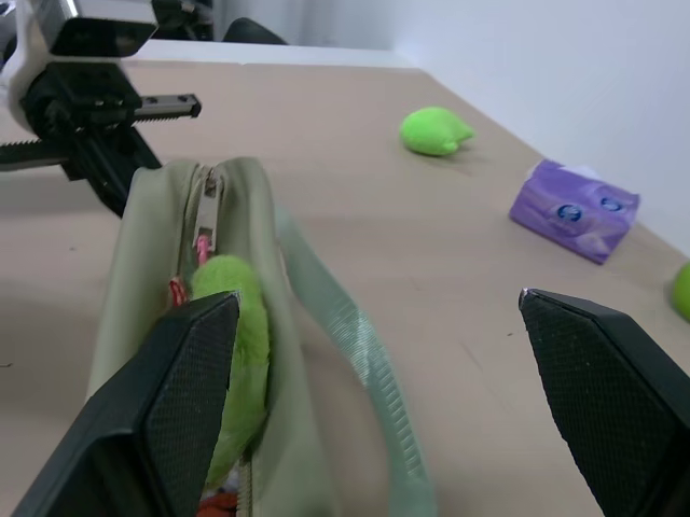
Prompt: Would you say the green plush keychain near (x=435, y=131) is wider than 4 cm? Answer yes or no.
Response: Yes.

